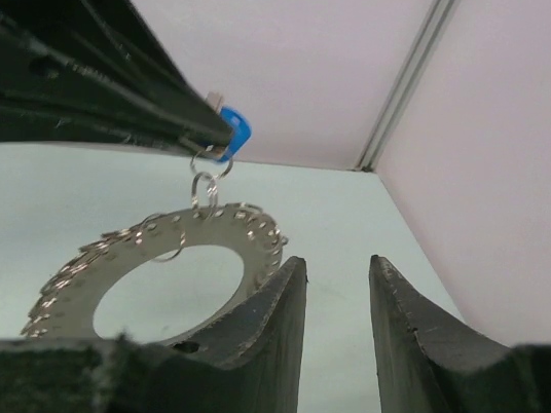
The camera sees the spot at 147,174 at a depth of 722 mm.
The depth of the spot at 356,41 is 769 mm.
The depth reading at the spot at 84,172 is 690 mm.
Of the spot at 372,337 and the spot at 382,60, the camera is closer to the spot at 372,337.
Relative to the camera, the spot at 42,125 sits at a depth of 166 mm.
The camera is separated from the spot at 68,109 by 164 mm.
